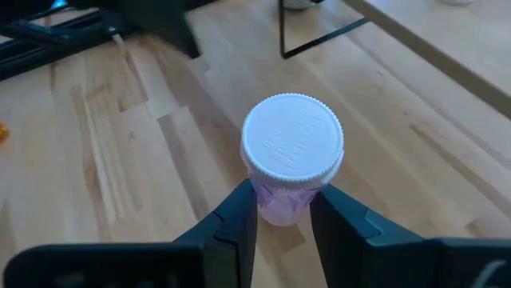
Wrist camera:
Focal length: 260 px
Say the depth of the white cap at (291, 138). Its depth is about 6.7cm.
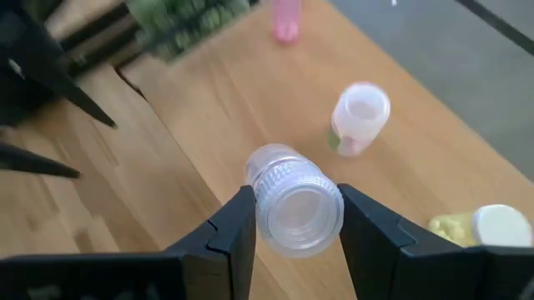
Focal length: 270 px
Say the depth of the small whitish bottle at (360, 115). Its depth is about 16.7cm.
